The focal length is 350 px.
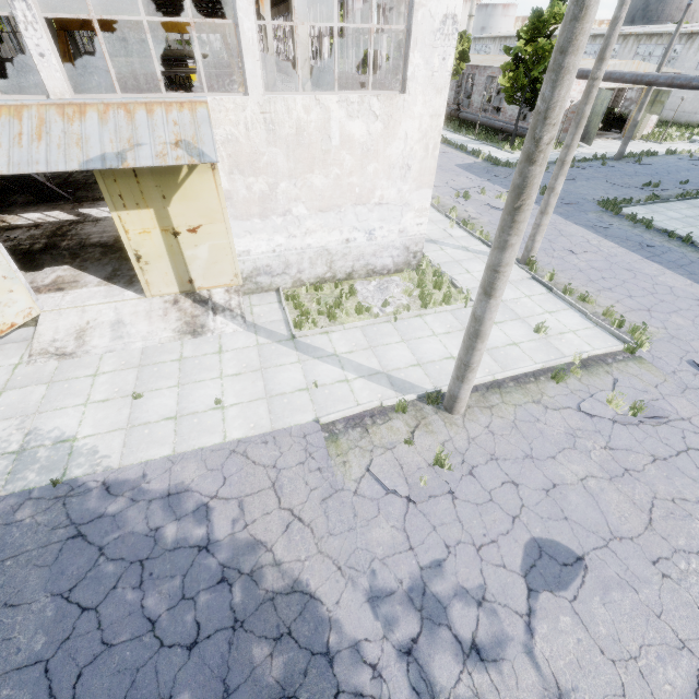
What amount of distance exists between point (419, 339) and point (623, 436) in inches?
201

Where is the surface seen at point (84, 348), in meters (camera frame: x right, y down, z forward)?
(-7.14, -0.01, 9.42)

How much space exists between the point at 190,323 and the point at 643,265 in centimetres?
1672

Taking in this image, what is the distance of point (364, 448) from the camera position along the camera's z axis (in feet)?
23.9

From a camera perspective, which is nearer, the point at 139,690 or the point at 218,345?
the point at 139,690

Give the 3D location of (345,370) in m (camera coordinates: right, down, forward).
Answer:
(-0.10, 0.55, 9.02)

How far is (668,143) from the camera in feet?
104

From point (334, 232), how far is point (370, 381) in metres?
5.28

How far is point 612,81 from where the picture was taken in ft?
72.3

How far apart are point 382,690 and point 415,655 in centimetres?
59

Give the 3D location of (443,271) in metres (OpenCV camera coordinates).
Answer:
(3.46, -2.86, 12.80)

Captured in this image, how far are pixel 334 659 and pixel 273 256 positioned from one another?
9820mm

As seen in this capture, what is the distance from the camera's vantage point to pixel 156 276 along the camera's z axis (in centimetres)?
1038

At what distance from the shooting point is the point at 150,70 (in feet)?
100

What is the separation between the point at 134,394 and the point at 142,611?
468 centimetres

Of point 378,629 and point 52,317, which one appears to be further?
point 52,317

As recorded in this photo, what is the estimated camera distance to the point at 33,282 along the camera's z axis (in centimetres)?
1131

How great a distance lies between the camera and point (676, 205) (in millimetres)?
19062

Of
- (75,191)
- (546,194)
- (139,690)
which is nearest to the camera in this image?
(139,690)

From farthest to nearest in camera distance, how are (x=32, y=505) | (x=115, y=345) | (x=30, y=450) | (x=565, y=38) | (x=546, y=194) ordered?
(x=546, y=194) > (x=115, y=345) > (x=30, y=450) > (x=32, y=505) > (x=565, y=38)

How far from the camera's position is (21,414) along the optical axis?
782 cm

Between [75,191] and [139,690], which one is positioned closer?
[139,690]

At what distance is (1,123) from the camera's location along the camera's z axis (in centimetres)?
702
